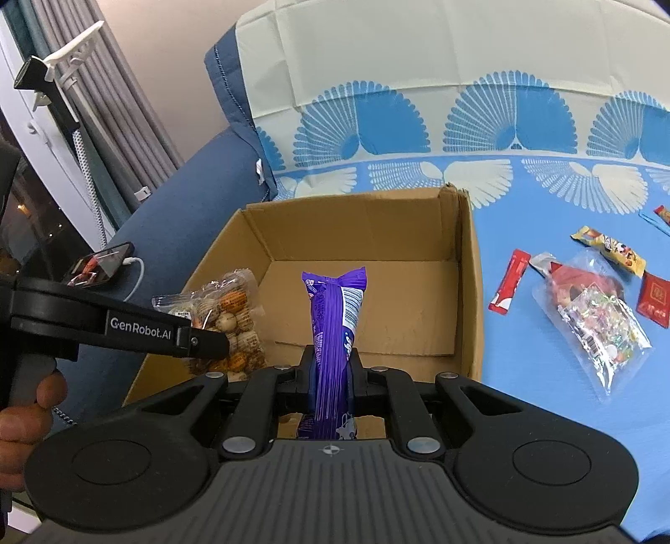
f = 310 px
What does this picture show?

A black gripper holds a purple packet upright in front of an open cardboard box, with other snacks lying around on a blue patterned cloth.

Give the 3D distance separating the point at column 323, row 88 and the red stick packet at pixel column 510, row 287. Give it in metres. Use a full sentence.

The distance separating the point at column 323, row 88 and the red stick packet at pixel column 510, row 287 is roughly 0.464 metres.

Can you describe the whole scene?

A hand-held black gripper has a purple packet between its jaws, in front of an open cardboard box on a blue and white cloth with a shell-like pattern. A clear bag of round brown and tan snacks is on the left side of the box, and several small colourful packets lie to the right. On the left there is also a blue padded surface, a phone with a white cable plugged in, and a grey curtain behind.

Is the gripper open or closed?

Mostly closed, around a packet

Which object, the point at column 252, row 134 or the point at column 257, row 350, has more distance to the camera? Use a full sentence.

Ranking the point at column 252, row 134 and the point at column 257, row 350 by depth, the farther comes out as the point at column 252, row 134.

What's the range from the camera to the red stick packet at pixel column 510, row 287, in metres? Use a full sentence.

From where the picture was taken, the red stick packet at pixel column 510, row 287 is about 0.336 metres away.

what depth is the purple snack packet at pixel column 332, row 330 at
Give it in metres. Use a full sentence.

In this image, the depth of the purple snack packet at pixel column 332, row 330 is roughly 0.124 metres.

